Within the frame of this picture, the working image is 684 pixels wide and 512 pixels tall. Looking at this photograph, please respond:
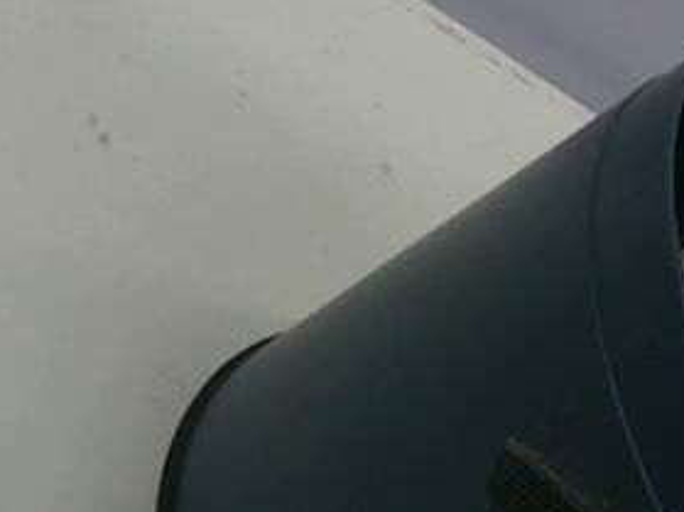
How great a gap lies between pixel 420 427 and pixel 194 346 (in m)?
0.197

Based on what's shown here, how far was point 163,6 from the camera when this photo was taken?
536 mm

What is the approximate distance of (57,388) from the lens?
39.8cm

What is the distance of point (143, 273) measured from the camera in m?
0.450

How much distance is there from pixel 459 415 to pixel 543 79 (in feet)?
1.642

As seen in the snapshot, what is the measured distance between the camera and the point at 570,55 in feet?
2.432

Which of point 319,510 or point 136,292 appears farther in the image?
point 136,292

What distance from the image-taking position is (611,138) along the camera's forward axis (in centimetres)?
25.5

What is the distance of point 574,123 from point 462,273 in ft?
1.530

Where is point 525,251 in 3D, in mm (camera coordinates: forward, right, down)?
(261, 48, -1)

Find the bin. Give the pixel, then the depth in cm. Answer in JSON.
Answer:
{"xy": [427, 498], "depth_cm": 26.9}

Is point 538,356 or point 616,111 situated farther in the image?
point 616,111

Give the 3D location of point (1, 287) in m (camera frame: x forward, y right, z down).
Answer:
(0.404, -0.148, 0.014)

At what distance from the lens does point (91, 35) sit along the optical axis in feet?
1.631

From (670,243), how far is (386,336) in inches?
4.08

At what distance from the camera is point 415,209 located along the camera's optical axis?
580 mm

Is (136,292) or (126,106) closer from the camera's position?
(136,292)

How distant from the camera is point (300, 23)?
59.5cm
